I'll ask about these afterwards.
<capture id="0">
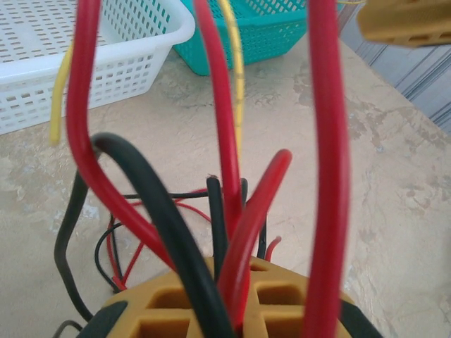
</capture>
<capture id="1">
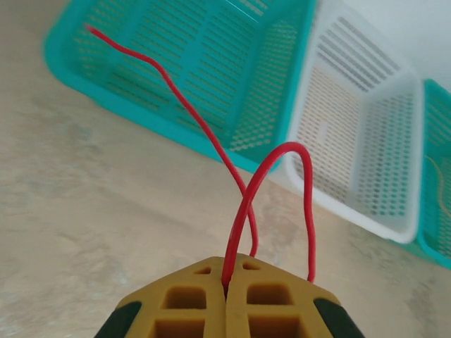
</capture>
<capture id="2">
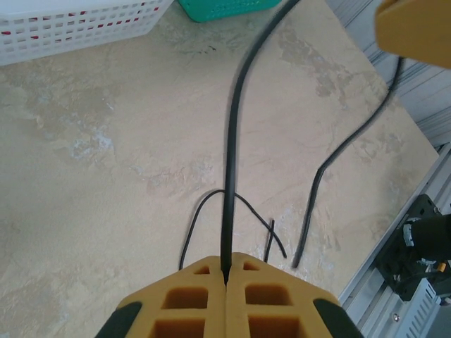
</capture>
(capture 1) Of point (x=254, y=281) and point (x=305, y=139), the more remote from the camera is point (x=305, y=139).
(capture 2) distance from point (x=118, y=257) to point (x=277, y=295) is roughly twenty-two centimetres
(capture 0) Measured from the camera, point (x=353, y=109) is forty-five centimetres away.
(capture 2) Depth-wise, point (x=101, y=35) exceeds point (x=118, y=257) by four centimetres.
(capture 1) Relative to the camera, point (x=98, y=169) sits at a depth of thirty-three centimetres.
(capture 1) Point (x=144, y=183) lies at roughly thirty-five centimetres from the camera.
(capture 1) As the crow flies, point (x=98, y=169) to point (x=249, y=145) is nineteen centimetres.
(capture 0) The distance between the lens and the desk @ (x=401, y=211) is thirty-six centimetres.
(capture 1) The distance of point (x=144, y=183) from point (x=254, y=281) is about thirty centimetres.
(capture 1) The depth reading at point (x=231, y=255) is eight centimetres.
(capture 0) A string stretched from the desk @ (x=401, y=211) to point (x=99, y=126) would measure thirty-nine centimetres.
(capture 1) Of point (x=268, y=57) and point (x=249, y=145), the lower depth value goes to point (x=249, y=145).
